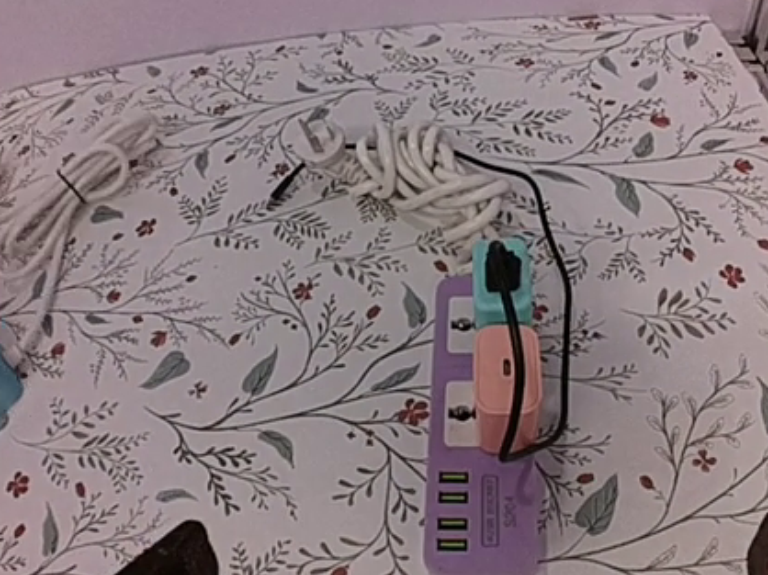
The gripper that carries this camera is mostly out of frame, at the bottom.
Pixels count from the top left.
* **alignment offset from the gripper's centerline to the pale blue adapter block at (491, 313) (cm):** right 1, then down 6
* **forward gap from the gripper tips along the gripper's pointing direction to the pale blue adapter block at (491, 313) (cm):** 17
